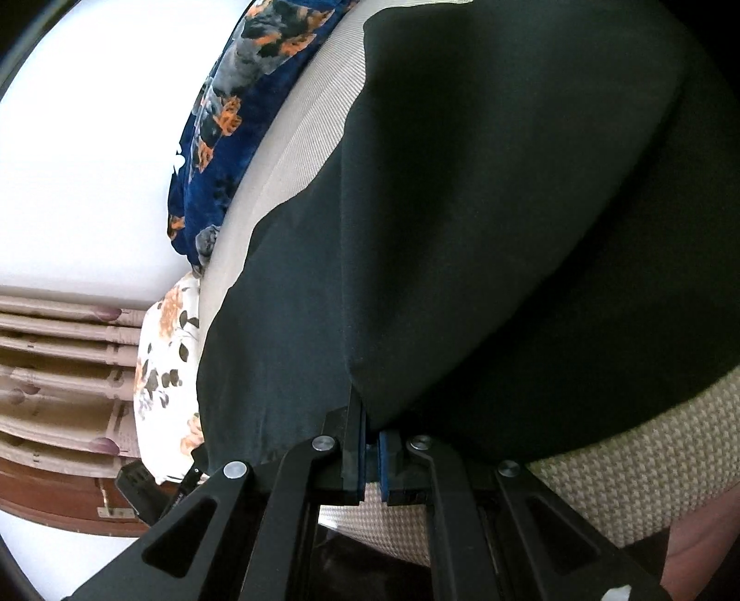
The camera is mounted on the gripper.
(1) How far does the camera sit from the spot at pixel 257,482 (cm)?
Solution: I'd say 6.4 cm.
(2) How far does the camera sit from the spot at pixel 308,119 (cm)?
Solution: Its depth is about 26.3 cm.
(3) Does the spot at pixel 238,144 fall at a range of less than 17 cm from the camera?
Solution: No.
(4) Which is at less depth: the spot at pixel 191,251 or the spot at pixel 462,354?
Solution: The spot at pixel 462,354 is closest.
